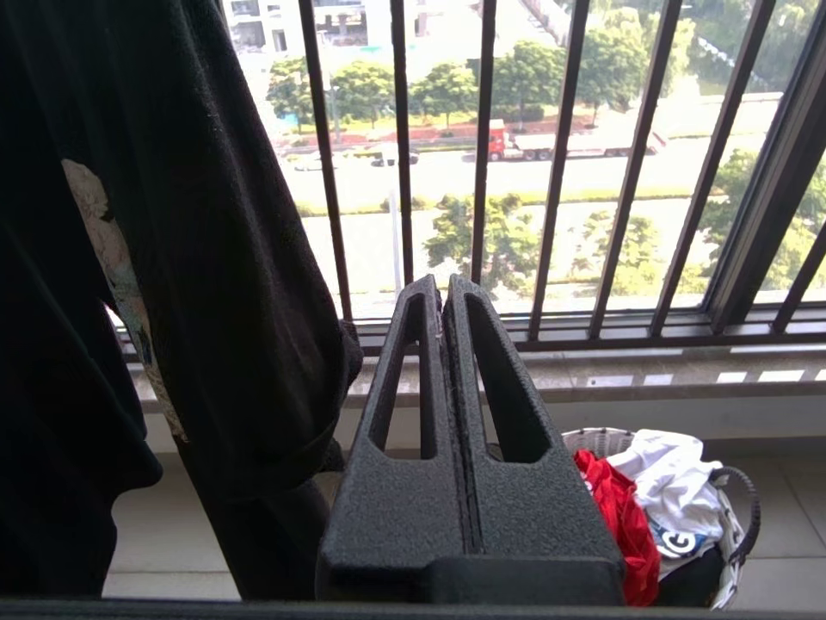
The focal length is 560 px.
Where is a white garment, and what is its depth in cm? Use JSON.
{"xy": [663, 466], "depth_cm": 88.5}
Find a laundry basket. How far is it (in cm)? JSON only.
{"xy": [607, 442], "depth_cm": 97.3}
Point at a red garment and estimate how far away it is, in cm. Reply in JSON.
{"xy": [614, 489], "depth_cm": 79.7}
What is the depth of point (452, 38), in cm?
79.7
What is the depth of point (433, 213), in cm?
100.4
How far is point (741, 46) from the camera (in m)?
0.801
